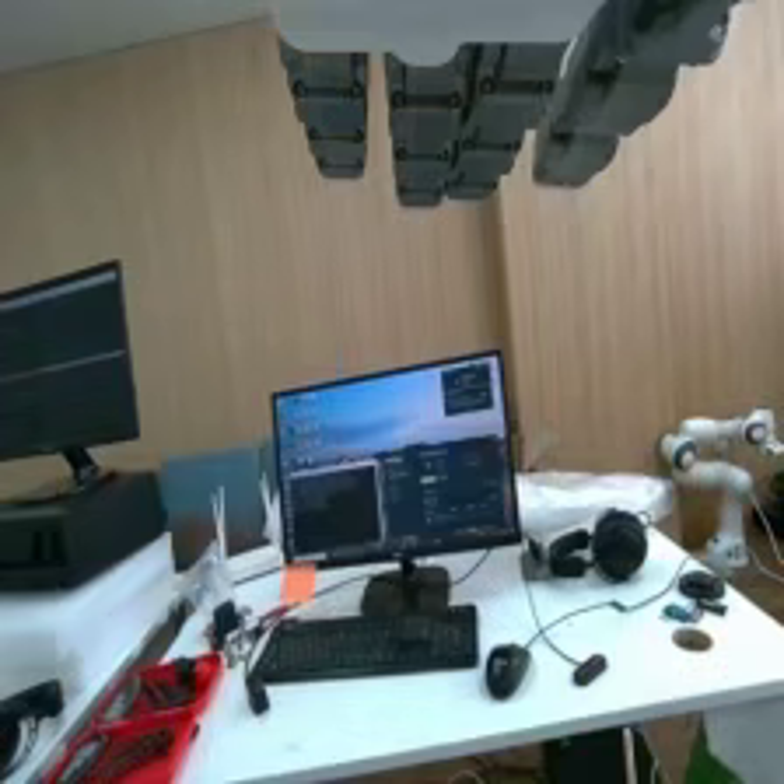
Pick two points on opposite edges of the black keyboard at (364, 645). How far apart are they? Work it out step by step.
True size ≈ 44.4 cm
Opposite edges: (262, 654), (478, 636)
Size in pixels = √((478 - 262)² + (654 - 636)²) = 217 px
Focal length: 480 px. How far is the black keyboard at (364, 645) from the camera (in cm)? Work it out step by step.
Depth = focal length × true size / size in pixels = 480 × 44.4 / 217 = 98.2 cm
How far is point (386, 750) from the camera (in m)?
0.732
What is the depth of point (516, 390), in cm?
263.7
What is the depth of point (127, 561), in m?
1.195
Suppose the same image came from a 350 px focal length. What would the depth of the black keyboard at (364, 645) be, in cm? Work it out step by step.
Depth = focal length × true size / size in pixels = 350 × 44.4 / 217 = 71.6 cm
